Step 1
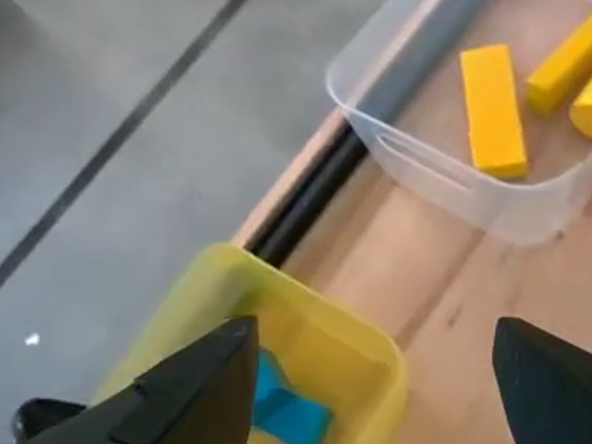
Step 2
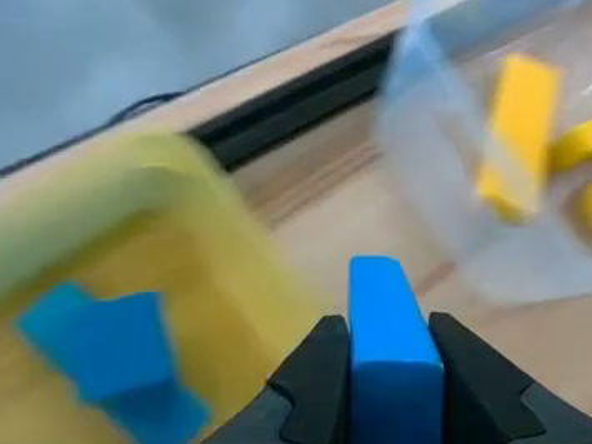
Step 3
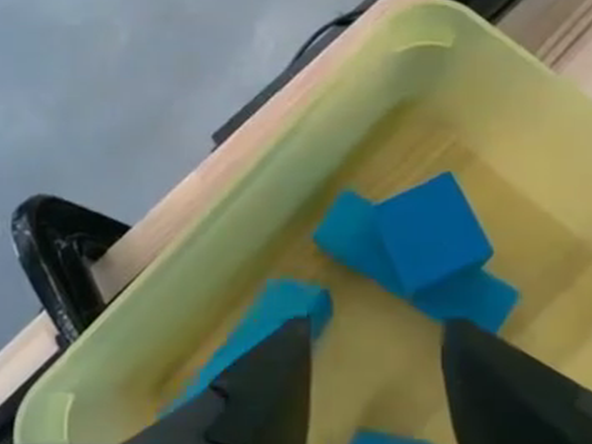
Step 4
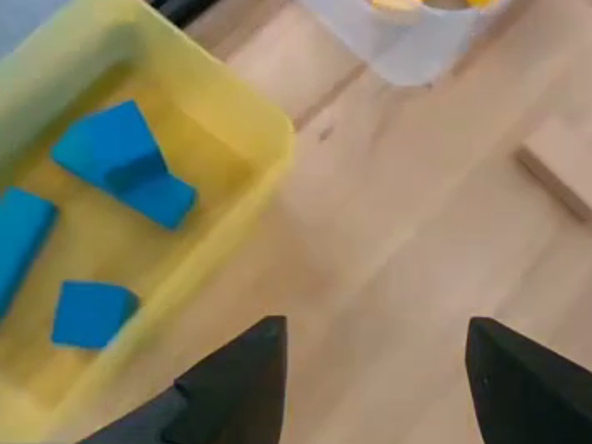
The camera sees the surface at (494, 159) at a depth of 12.6 in.
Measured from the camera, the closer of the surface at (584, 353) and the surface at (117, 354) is the surface at (117, 354).
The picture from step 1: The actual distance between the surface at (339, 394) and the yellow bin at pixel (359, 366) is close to 0.7 in.
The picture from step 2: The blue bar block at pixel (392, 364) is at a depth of 3.1 in.
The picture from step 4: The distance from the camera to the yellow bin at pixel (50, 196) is 11.8 in.
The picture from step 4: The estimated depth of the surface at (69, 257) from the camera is 11.5 in.
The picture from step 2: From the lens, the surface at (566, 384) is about 9.6 in away.
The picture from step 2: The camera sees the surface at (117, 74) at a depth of 48.0 in.
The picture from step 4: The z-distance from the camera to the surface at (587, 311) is 11.5 in.
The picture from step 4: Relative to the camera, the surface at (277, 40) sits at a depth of 13.3 in.
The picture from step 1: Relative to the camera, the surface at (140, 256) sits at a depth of 59.6 in.
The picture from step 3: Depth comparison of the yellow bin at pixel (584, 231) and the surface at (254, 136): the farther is the surface at (254, 136).
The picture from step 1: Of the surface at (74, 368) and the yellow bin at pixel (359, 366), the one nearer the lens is the yellow bin at pixel (359, 366).
